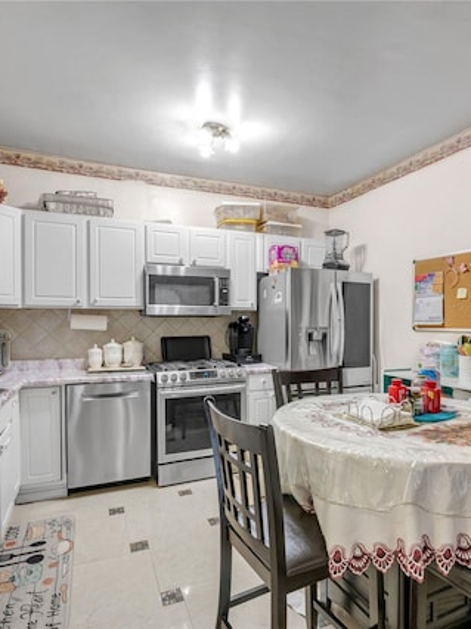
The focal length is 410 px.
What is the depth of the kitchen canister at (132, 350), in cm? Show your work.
Opposite edges: (132, 336), (132, 367)
Real size ≈ 26.9 cm
Size in the image = 367 − 336 = 31 px
Distance from the camera = focal length × real size / size in the image = 410 × 26.9 / 31 = 355.8 cm
